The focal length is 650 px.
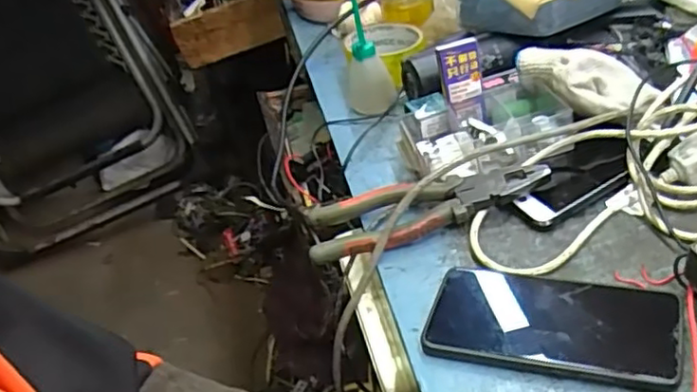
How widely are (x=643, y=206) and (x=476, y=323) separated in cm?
18.7

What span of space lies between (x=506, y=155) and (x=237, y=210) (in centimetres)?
135.1

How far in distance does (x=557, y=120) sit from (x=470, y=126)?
8.7 cm

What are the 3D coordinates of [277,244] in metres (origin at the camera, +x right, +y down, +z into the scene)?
(-0.176, 0.126, 1.697)

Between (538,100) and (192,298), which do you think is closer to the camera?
(538,100)

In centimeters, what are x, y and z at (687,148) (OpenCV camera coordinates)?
(27.4, -3.9, 49.2)

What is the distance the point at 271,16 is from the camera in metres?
1.353

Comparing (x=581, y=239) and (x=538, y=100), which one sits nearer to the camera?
(x=581, y=239)

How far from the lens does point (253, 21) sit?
4.455ft

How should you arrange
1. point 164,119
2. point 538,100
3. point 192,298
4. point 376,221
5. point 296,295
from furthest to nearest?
point 164,119, point 192,298, point 296,295, point 538,100, point 376,221

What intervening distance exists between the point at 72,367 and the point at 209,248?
155.8cm

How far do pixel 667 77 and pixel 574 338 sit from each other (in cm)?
28.0

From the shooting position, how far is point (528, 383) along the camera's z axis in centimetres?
38.1

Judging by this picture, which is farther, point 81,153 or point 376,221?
point 81,153

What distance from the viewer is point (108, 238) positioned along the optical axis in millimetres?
1997

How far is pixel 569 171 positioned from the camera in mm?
558

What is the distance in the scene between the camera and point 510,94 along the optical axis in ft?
2.027

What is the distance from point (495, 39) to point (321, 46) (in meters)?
0.246

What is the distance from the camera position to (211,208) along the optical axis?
73.93 inches

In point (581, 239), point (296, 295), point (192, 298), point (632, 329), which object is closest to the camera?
point (632, 329)

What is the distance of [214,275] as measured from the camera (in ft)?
5.773

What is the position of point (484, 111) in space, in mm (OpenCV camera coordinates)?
(130, -81, 610)

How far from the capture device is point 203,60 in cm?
141.8
